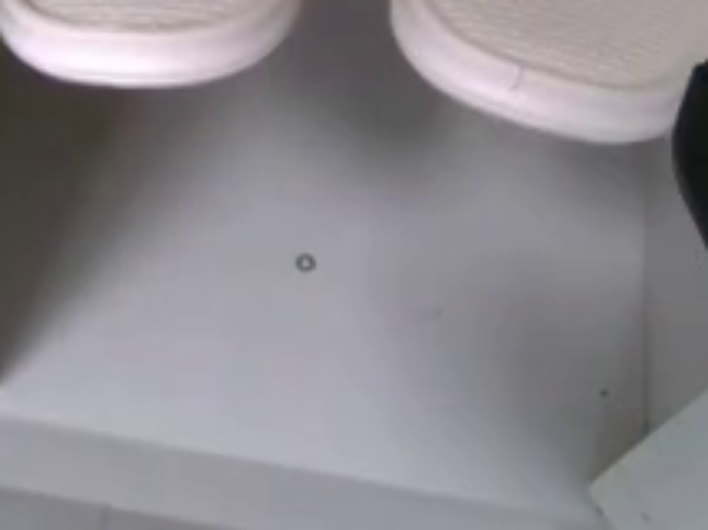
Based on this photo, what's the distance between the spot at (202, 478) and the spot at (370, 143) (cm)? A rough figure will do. About 21 centimeters.
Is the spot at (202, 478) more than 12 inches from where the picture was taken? yep
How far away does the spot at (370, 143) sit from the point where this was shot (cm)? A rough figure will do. Maybe 52 centimeters.
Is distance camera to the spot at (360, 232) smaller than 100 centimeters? yep
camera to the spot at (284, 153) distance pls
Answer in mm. 521 millimeters or so.
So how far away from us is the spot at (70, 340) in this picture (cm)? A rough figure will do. Looks like 48 centimeters.
